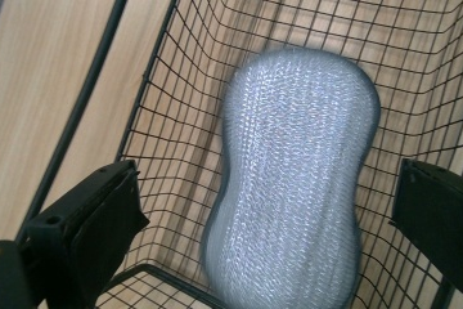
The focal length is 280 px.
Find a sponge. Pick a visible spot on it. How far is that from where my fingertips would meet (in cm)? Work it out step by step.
Where the fingertips would meet: pixel (259, 173), depth ≈ 11.4 cm
Sponge: pixel (293, 187), depth ≈ 17.0 cm
Forward = object depth − fingertip depth = 17.0 − 11.4 = 5.6 cm
Right of the fingertips ≈ 2.6 cm
Down from the fingertips ≈ 1.2 cm
Distance = √(forward² + right² + down²) = √(5.6² + 2.6² + 1.2²) = 6.3 cm
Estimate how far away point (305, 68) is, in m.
0.177
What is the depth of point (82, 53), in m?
0.253
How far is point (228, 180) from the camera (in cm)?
18.0
